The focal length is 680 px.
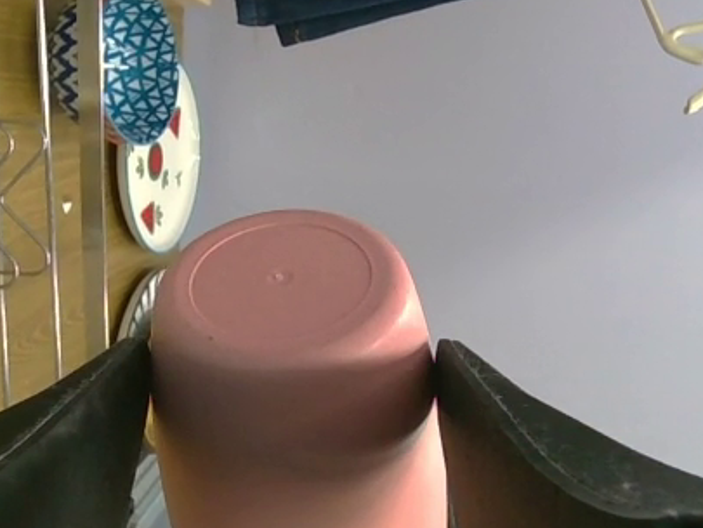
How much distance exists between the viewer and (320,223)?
14.6cm

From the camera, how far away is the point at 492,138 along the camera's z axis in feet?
2.618

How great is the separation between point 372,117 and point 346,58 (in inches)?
2.97

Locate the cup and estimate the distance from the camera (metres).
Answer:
(290, 415), 0.120 metres

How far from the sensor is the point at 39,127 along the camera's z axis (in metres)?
0.496

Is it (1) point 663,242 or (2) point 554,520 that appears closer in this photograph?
(2) point 554,520

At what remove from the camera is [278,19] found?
462 millimetres

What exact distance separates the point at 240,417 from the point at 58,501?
0.035 m

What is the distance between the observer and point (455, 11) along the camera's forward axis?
2.551ft

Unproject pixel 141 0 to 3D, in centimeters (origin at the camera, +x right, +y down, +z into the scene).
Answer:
(-16.1, -20.2, 51.3)

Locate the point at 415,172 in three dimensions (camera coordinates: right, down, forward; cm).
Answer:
(7.6, -10.9, 81.6)

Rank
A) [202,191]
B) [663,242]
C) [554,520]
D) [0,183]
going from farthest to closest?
[202,191]
[663,242]
[0,183]
[554,520]

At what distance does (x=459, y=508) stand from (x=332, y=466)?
0.079 ft

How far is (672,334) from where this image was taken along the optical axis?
809 millimetres

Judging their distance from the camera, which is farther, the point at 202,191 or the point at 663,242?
the point at 202,191

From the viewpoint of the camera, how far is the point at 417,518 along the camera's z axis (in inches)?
5.73

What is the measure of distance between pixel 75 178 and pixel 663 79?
625 mm

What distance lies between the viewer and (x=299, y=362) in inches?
4.62
